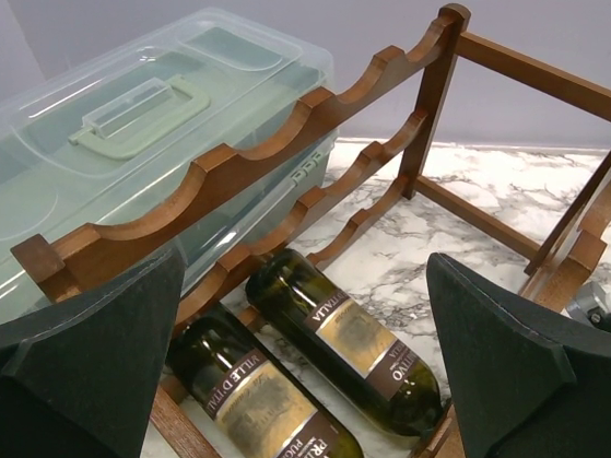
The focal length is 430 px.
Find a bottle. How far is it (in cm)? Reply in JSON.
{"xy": [256, 400], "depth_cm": 34.2}
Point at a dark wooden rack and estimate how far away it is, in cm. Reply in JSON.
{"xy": [69, 266], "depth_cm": 21.7}
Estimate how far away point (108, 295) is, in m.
0.102
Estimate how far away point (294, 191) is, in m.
0.485
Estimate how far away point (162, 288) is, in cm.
12.9
